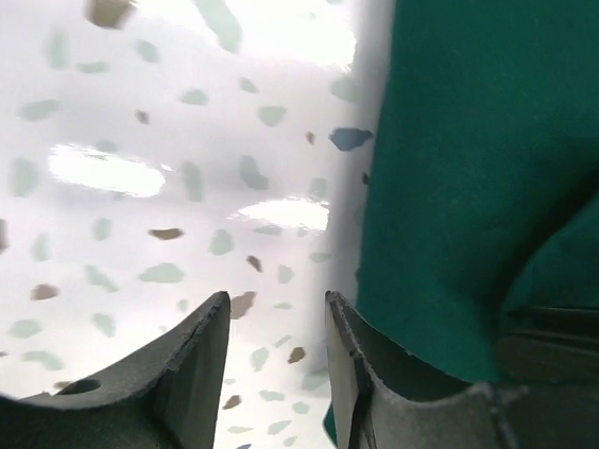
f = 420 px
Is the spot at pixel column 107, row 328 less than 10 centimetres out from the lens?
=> nope
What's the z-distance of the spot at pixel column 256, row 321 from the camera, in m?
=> 0.222 metres
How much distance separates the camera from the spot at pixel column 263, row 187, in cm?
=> 19.4 centimetres
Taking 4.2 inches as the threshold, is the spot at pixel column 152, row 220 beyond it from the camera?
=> yep
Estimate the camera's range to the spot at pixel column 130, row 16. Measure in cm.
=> 15.8 centimetres
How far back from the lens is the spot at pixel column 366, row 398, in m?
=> 0.071 metres
